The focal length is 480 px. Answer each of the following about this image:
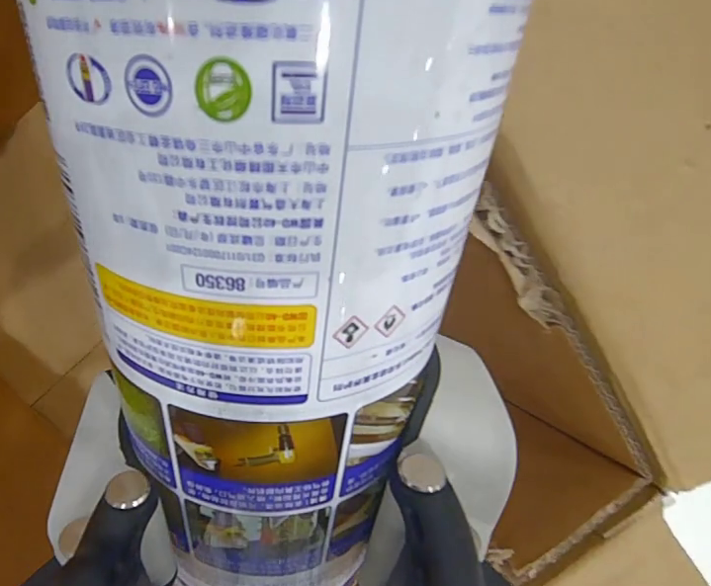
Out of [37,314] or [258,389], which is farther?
[37,314]

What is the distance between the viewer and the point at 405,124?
0.05 meters

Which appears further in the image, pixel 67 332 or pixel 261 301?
pixel 67 332

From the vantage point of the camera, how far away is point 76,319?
0.27m

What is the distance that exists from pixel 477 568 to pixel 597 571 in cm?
16.6

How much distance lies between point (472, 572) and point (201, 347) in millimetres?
52

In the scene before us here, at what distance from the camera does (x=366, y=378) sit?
7.2 centimetres

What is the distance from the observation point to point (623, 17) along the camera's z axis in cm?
14.3

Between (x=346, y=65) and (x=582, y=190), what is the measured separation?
128 mm

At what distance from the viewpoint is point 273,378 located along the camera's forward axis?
0.07 m

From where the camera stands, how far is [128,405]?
79 millimetres

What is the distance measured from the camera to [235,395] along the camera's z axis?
0.222 ft

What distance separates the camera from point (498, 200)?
0.523 ft

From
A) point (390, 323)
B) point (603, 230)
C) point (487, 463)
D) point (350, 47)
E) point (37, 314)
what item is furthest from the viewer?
point (37, 314)

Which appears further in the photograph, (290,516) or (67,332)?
(67,332)

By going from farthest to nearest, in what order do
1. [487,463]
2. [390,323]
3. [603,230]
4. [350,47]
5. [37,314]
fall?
[37,314] > [603,230] > [487,463] > [390,323] > [350,47]

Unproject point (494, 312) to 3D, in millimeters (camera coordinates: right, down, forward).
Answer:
(60, 12, 218)

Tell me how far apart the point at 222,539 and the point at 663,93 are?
16.6 cm

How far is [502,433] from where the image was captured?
0.309ft

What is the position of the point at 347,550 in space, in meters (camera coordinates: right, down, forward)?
(-0.002, 0.056, 0.098)

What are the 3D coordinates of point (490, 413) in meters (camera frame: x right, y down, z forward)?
(0.026, 0.025, 0.097)

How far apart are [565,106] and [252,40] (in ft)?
0.41

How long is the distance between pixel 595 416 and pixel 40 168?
0.30 meters
